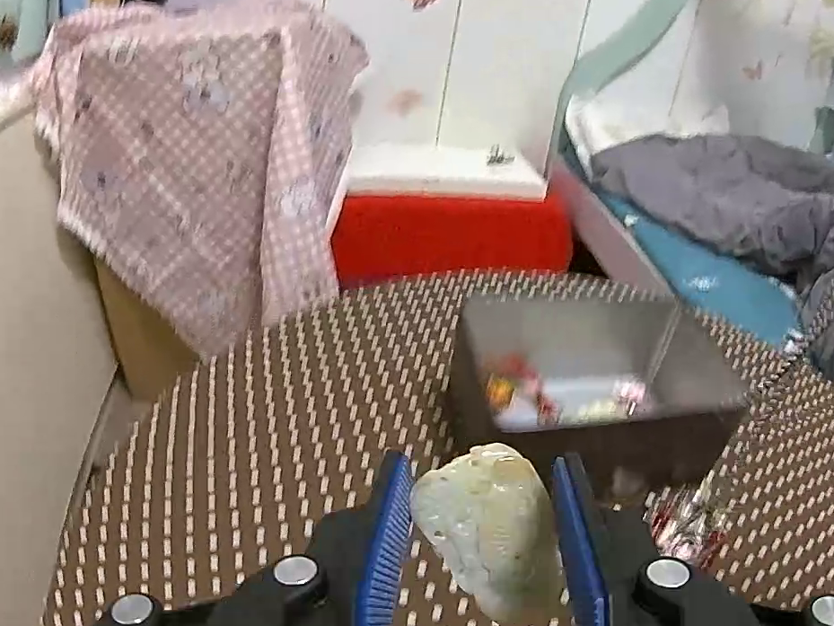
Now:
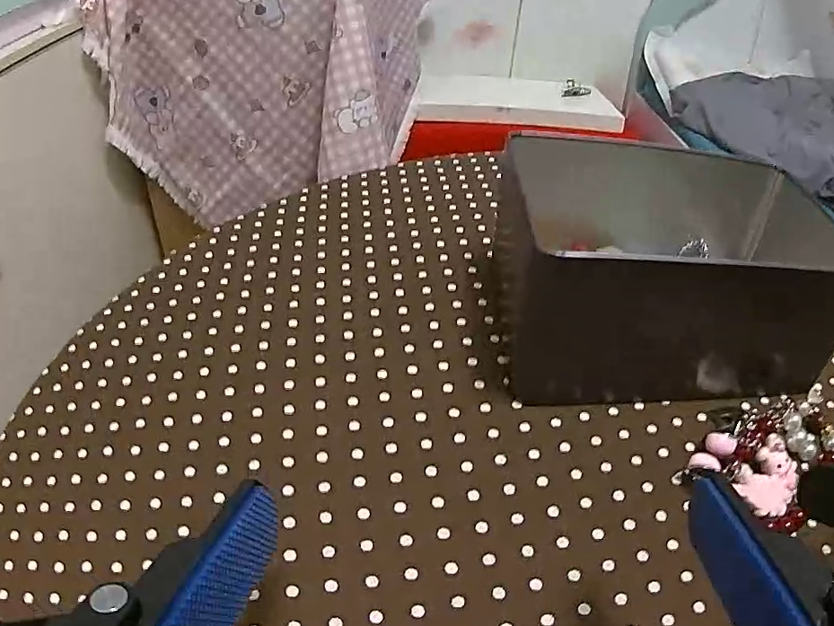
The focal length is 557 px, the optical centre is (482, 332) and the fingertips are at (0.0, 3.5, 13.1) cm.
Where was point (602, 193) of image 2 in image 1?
[534, 335]
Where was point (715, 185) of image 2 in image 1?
[625, 322]
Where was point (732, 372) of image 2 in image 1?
[641, 477]
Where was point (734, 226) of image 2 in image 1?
[640, 351]
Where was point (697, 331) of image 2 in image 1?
[610, 459]
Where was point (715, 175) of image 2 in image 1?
[625, 314]
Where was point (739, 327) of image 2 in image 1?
[645, 448]
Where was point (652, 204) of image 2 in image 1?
[575, 342]
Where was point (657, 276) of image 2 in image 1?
[578, 432]
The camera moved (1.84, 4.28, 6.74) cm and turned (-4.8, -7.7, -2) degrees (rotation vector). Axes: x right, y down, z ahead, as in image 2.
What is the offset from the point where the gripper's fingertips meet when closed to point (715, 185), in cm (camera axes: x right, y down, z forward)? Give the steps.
In image 1: (625, 322)
Lens distortion: too large to triangulate
Estimated depth ≈ 24.8 cm
Right of the camera ≈ 11.4 cm
Down from the camera ≈ -7.2 cm
Offset = (right, down, depth) - fingertips = (11.4, -7.2, 24.8) - (0.0, 3.5, 13.1) = (11.4, -10.7, 11.7) cm
Would closing now pinch that exact spot? no
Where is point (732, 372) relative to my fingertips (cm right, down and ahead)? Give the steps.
In image 1: (641, 477)
Lens distortion: too large to triangulate
Estimated depth ≈ 20.4 cm
Right of the camera ≈ 9.9 cm
Down from the camera ≈ 1.6 cm
Offset = (right, down, depth) - fingertips = (9.9, 1.6, 20.4) - (0.0, 3.5, 13.1) = (9.9, -1.9, 7.3) cm
Would closing now pinch that exact spot? no
